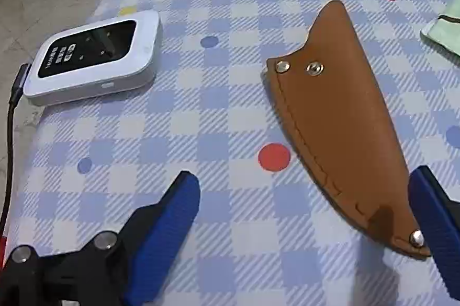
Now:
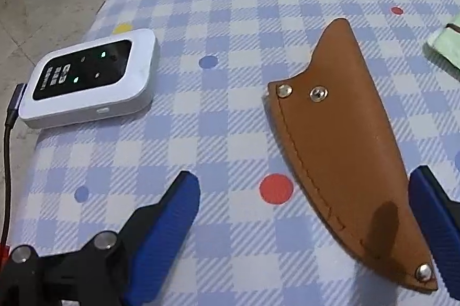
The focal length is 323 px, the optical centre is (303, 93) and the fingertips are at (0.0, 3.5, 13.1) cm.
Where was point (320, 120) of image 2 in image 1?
[316, 92]
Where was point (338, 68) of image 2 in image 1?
[334, 46]
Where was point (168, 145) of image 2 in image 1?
[170, 117]
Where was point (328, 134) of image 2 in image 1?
[324, 105]
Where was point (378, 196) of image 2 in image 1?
[372, 163]
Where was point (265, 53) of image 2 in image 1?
[263, 33]
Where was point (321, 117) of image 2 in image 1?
[317, 90]
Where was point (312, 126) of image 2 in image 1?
[309, 97]
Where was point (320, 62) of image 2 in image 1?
[316, 41]
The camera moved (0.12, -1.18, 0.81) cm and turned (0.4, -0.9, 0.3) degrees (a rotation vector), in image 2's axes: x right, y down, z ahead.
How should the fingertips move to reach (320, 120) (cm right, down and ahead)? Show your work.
In image 1: (316, 92)
Lens distortion: small
With the camera's turn undone = (316, 92) rotated by (-0.4, 0.9, -0.3) degrees = (321, 94)
Shift in y = 94 - 120 = -26 px
Pixels from centre = 94 - 93 = 1 px
Depth = (focal length × move down - pixels from centre × move ahead) / shift = (323 × (-1.18) - 1 × 0.81) / (-26) = (-381.14 - 0.81) / (-26) = -381.95 / (-26) = 14.7 cm
Right of the camera = (x - centre x) × depth / focal length = (320 - 303) × 14.7 / 323 = 0.8 cm
Down from the camera = (y - centre y) × depth / focal length = (120 - 93) × 14.7 / 323 = 1.2 cm
Offset = (right, down, depth) - fingertips = (0.8, 1.2, 14.7) - (0.0, 3.5, 13.1) = (0.8, -2.3, 1.6) cm
Between the fingers? no
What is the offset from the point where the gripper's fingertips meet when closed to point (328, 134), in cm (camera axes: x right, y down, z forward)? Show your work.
In image 1: (324, 105)
Lens distortion: small
With the camera's turn undone = (324, 105) rotated by (-0.4, 0.9, -0.3) degrees = (329, 107)
Shift in y = 107 - 134 = -27 px
Pixels from centre = 107 - 93 = 14 px
Depth = (focal length × move down - pixels from centre × move ahead) / shift = (323 × (-1.18) - 14 × 0.81) / (-27) = (-381.14 - 11.34) / (-27) = -392.48 / (-27) = 14.5 cm
Right of the camera = (x - centre x) × depth / focal length = (328 - 303) × 14.5 / 323 = 1.1 cm
Down from the camera = (y - centre y) × depth / focal length = (134 - 93) × 14.5 / 323 = 1.8 cm
Offset = (right, down, depth) - fingertips = (1.1, 1.8, 14.5) - (0.0, 3.5, 13.1) = (1.1, -1.7, 1.4) cm
Between the fingers? no
